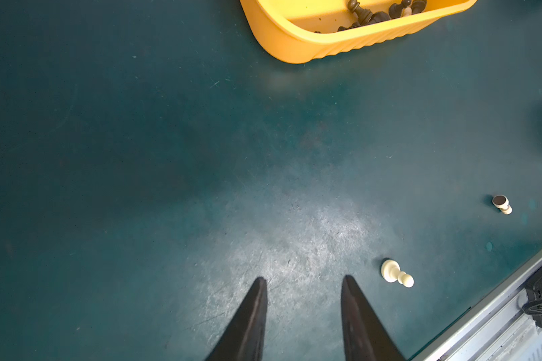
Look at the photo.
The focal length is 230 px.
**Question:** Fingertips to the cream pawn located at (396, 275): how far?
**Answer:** ~17.4 centimeters.

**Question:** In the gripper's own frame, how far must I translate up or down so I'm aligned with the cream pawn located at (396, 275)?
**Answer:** 10.9 centimeters down.

